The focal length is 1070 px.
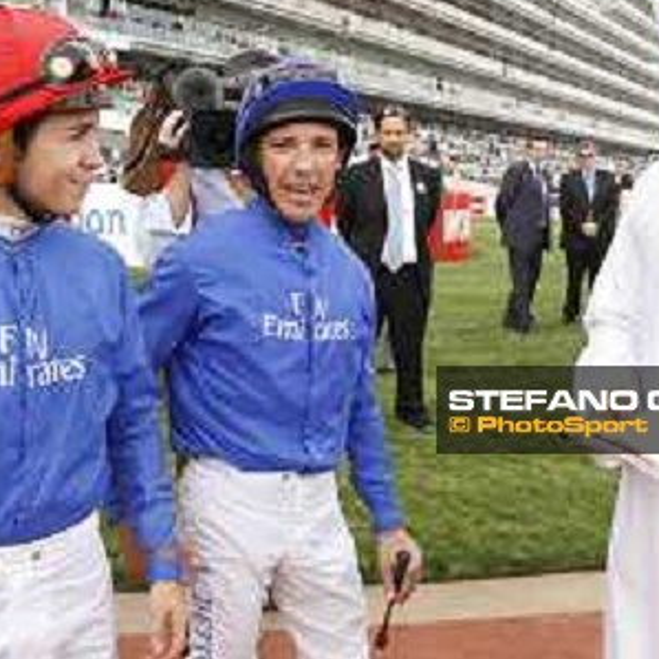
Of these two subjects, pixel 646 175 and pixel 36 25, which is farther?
pixel 646 175

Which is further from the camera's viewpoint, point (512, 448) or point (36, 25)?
point (512, 448)

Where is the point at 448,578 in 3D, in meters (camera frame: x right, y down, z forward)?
(0.35, 0.74, 3.25)

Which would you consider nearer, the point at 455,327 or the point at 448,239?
the point at 455,327

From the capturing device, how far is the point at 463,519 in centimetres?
319

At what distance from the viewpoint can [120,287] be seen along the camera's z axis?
1.71 metres

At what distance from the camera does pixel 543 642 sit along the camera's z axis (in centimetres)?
276

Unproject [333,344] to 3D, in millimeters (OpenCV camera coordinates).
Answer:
(8, 28, 2008)

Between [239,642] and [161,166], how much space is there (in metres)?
1.30

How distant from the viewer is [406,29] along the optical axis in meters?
2.88

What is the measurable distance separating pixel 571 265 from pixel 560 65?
69cm

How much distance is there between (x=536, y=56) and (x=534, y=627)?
1.51 metres

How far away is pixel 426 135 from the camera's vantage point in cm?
316

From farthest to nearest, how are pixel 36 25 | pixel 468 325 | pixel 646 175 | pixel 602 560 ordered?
1. pixel 602 560
2. pixel 468 325
3. pixel 646 175
4. pixel 36 25

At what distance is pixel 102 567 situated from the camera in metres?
1.70

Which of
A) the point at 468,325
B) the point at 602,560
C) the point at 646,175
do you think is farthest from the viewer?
the point at 602,560

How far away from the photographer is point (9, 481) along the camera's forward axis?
1.56m

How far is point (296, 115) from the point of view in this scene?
1.85 meters

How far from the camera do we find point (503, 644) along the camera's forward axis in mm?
2768

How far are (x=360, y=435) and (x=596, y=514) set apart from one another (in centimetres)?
111

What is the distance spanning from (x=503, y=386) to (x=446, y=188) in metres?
1.84

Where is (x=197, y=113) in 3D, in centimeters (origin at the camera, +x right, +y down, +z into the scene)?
(-32, -53, 258)

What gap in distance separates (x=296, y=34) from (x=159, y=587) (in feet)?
4.79
